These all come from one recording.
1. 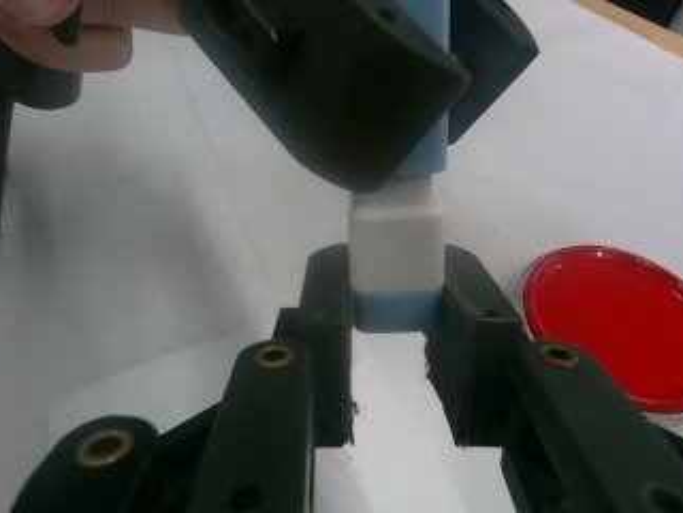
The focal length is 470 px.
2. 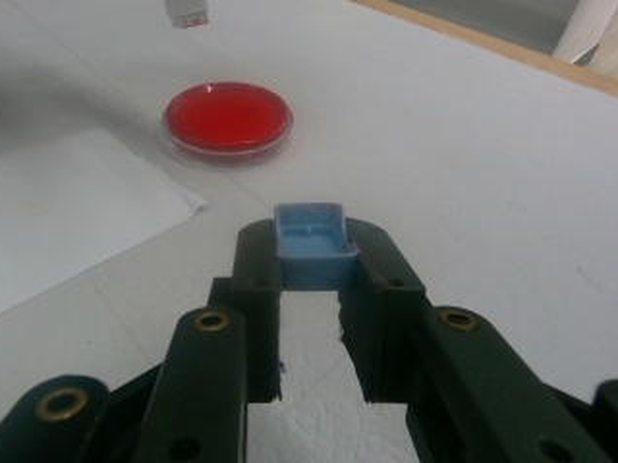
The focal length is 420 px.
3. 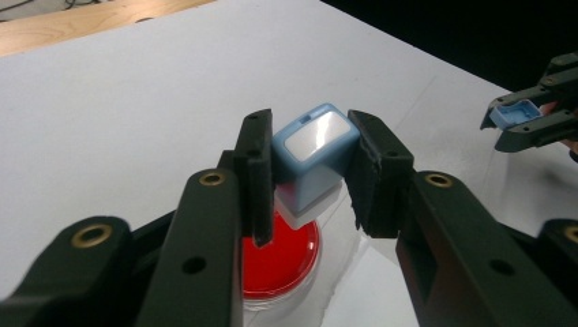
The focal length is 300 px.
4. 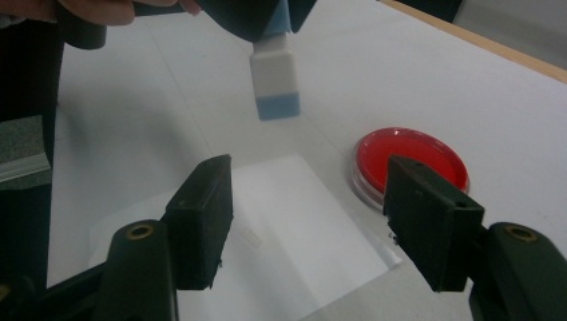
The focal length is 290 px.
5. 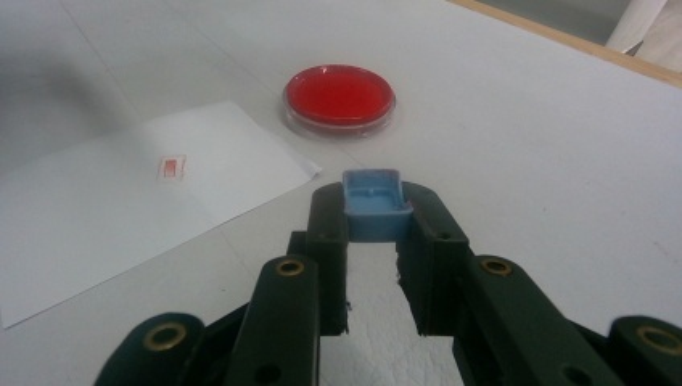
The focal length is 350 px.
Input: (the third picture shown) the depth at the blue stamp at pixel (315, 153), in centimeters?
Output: 9.1 centimeters
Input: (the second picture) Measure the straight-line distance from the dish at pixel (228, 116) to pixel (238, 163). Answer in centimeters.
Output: 3.4 centimeters
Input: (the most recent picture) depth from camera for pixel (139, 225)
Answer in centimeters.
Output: 17.6 centimeters
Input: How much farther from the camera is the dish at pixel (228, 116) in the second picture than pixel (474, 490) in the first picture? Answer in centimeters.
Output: 10.8 centimeters
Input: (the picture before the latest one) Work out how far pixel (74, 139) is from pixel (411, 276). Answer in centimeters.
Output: 25.7 centimeters
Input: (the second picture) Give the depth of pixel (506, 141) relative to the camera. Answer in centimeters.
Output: 28.9 centimeters
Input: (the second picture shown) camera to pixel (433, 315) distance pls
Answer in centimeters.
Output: 7.2 centimeters
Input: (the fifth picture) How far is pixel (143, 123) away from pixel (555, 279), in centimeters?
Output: 26.1 centimeters
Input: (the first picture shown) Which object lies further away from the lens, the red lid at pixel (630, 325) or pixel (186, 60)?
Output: Pixel (186, 60)
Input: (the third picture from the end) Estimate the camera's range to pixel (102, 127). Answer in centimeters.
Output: 22.1 centimeters
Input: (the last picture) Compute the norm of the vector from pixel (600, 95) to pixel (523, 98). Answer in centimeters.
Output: 7.1 centimeters
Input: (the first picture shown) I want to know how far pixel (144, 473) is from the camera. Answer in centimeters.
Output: 5.3 centimeters
